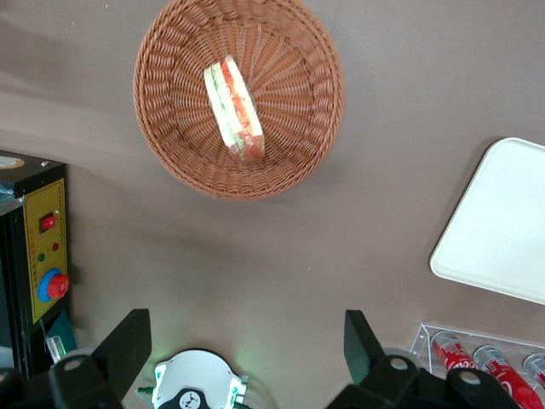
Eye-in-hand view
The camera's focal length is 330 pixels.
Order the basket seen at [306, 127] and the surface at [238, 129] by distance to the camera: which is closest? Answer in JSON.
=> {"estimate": "surface at [238, 129]"}
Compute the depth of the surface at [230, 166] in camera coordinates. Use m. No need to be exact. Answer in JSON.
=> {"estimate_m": 0.54}
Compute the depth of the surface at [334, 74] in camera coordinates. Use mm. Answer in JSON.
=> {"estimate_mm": 443}
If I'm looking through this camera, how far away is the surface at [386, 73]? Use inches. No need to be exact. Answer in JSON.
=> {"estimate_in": 19}
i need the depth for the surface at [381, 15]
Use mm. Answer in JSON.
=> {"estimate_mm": 462}
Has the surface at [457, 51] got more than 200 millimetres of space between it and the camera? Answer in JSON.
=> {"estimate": true}
